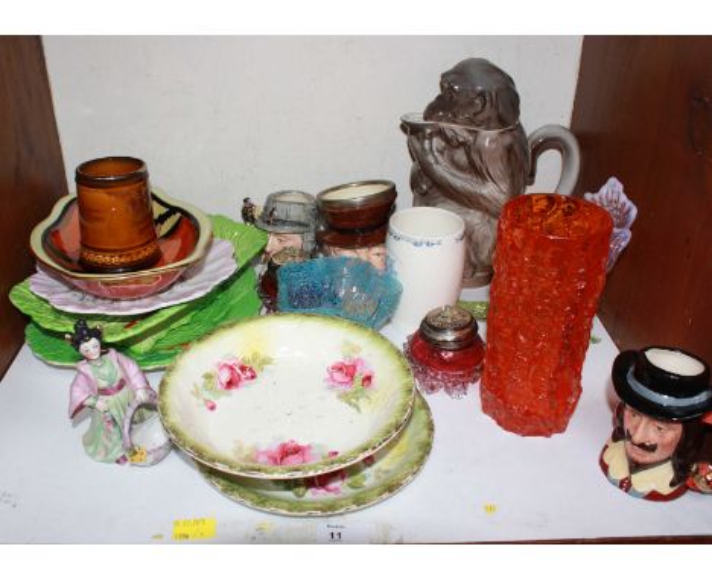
How far does the camera sit from the grey ceramic monkey jug @ column 478, row 155?

approx. 1023 mm

I'm checking: the geisha figurine @ column 114, row 403 further than 400 mm from the camera? True or false?

true

How far from the floral painted plate @ column 286, row 396 is the green leaf dish @ column 152, row 326?

approx. 125 mm

Is the amber glass vase @ column 542, row 311 at less than 560 mm from the camera? True or false?

false

Depth to the green leaf dish @ column 152, row 326, please.

approx. 950 mm

What's the camera's distance to the floral painted plate @ column 286, row 396?

approx. 935 mm

How far off is the white ceramic mug @ column 425, row 262 from whoever took this picture?

approx. 1004 mm

distance camera the surface at column 102, row 499

approx. 865 mm

